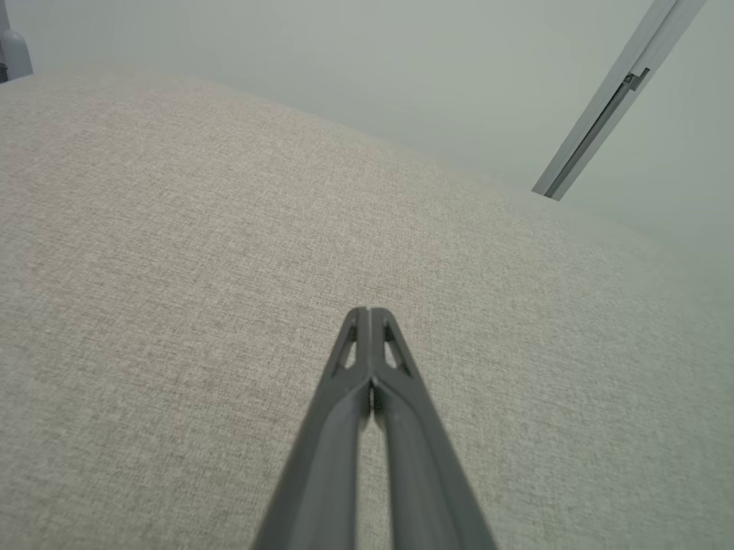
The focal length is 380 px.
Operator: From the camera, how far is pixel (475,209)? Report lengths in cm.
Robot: Its depth is about 31.1 cm.
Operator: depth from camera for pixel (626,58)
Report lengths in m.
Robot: Depth: 0.476 m.
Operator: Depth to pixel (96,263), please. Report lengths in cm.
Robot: Somewhere near 17.7 cm.
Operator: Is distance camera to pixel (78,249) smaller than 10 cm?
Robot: nope
